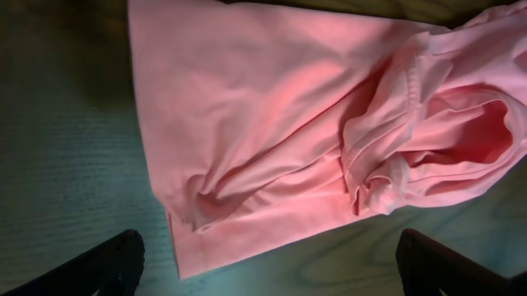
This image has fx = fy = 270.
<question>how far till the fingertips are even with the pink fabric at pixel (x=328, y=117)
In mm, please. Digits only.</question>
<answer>123</answer>
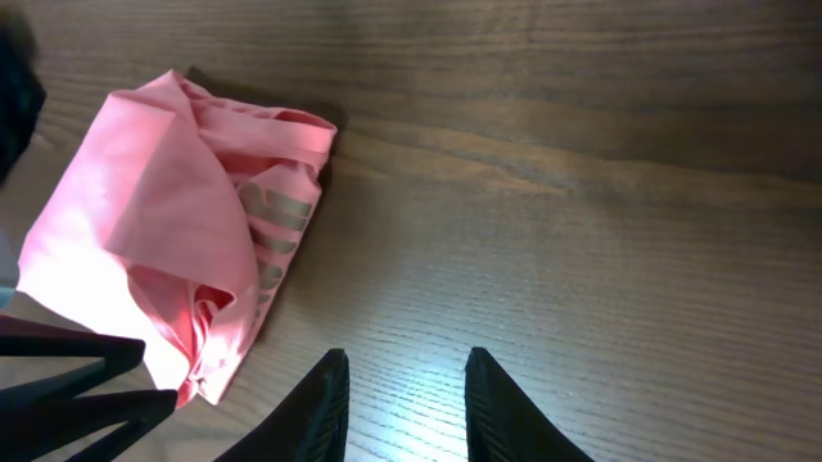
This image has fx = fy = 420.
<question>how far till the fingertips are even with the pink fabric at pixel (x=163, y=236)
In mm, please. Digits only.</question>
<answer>127</answer>
